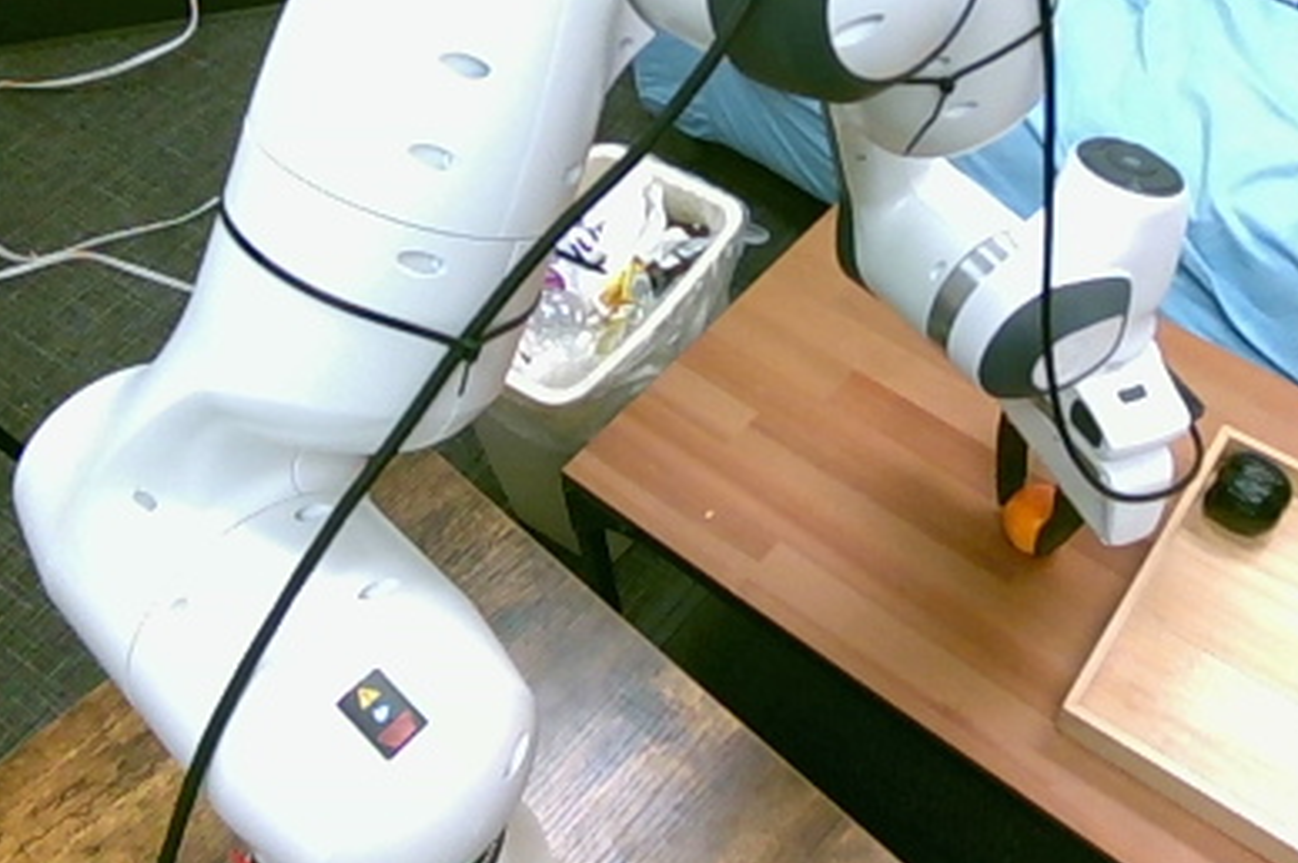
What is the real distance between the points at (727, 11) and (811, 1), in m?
0.034
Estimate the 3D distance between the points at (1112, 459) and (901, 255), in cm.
19.5
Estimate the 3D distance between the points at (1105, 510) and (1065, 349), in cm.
16.7
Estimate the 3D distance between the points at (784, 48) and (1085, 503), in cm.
57.4
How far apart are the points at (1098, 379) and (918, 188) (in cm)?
17.6
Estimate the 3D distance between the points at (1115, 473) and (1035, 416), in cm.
10.5
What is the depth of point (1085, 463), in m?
0.889
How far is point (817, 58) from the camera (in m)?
0.422
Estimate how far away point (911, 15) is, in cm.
41.9
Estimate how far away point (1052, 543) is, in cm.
96.9
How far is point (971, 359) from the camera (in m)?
0.777
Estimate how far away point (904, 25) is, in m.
0.420
